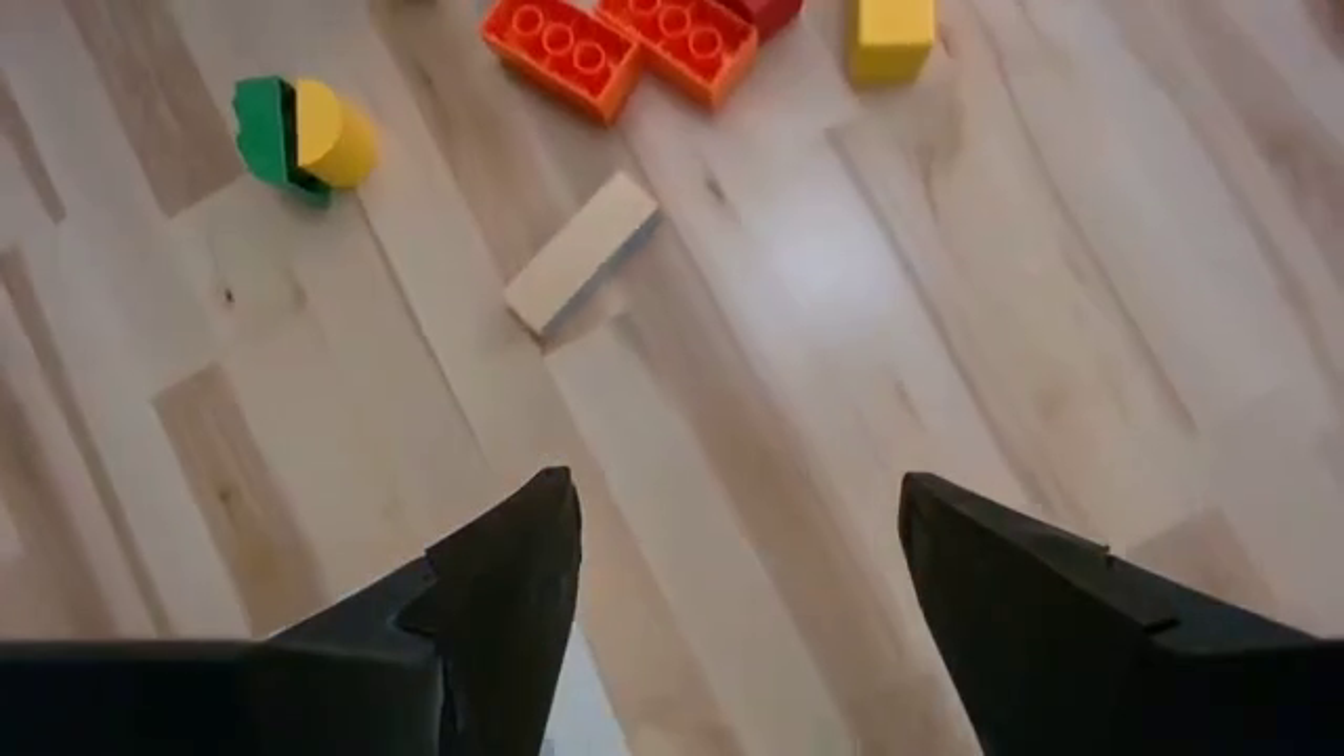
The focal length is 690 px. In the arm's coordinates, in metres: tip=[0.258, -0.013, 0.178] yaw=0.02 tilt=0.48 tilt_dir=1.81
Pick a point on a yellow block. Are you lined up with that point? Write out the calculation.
Yellow block: at (339, 148)
Where the gripper would land: (758, 472)
Gap right in the image ~ -0.178 m
Gap up in the image ~ 0.139 m
Image right, in the arm's axes = (cos(yaw), sin(yaw)) = (cos(0.02), sin(0.02)) = (1.000, 0.020)
Image up, in the arm's axes = (-sin(yaw), cos(yaw)) = (-0.020, 1.000)
Move = gap right * image right + gap up * image up = -0.178 * (1.000, 0.020) + 0.139 * (-0.020, 1.000) = (-0.181, 0.135) m
New position = tip + move = (0.258, -0.013) + (-0.181, 0.135) = (0.077, 0.122) m
Length of the move = sqrt((-0.181)**2 + 0.135**2) = 0.226 m
Lined up (within 0.02 m)? 0.226 >= 0.02, so no
